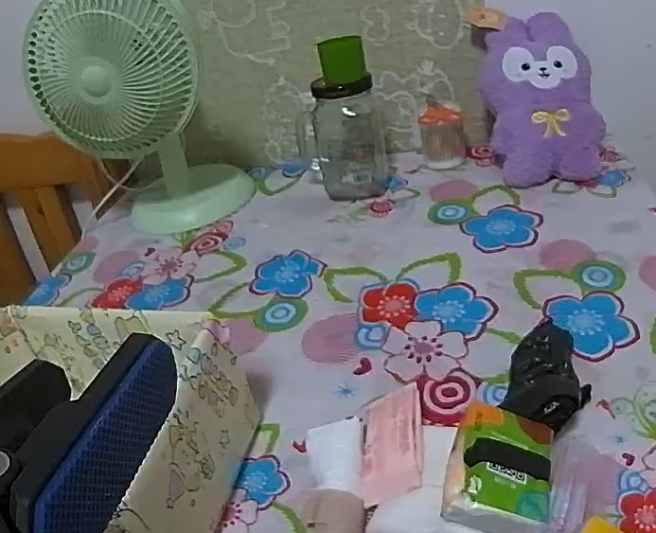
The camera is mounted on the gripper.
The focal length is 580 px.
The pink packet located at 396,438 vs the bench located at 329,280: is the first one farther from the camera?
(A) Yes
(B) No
(B) No
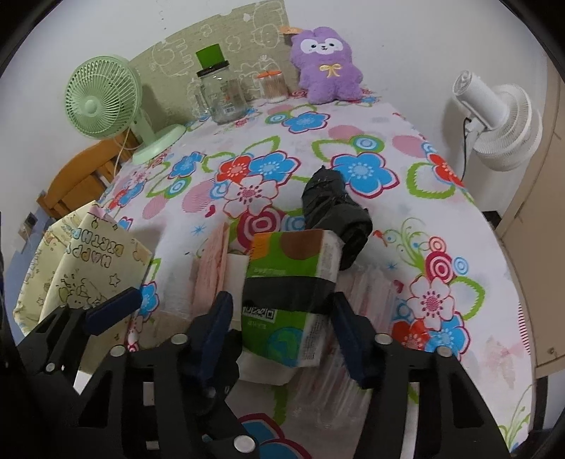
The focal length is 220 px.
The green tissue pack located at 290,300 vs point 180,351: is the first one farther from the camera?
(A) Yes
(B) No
(A) Yes
